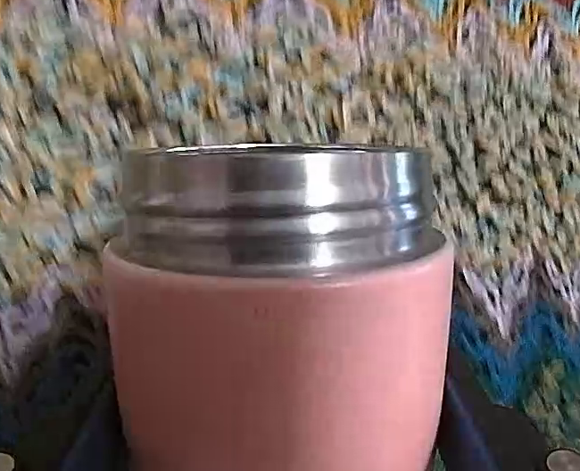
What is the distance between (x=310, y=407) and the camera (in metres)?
0.07

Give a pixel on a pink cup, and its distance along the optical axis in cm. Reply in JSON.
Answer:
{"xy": [274, 422], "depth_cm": 7.5}

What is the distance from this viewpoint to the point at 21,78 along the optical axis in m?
0.14

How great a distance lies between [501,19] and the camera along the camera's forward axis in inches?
7.95

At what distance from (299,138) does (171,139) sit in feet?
0.13

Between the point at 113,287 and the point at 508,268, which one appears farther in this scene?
the point at 508,268

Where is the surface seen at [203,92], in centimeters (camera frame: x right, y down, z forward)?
(-2.6, -4.2, 15.8)

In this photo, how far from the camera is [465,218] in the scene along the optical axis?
18.4 centimetres

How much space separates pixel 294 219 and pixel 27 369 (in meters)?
0.10

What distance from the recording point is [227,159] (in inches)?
2.91

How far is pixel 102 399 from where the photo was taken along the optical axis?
0.09 m

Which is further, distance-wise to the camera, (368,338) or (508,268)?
(508,268)

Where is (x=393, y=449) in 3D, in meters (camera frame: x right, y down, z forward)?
(0.017, 0.034, 0.083)

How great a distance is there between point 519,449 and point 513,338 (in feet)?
0.39

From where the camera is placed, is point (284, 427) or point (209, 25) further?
point (209, 25)

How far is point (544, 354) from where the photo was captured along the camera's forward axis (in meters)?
0.19

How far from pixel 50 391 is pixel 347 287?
104 millimetres

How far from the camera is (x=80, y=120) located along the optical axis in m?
0.14
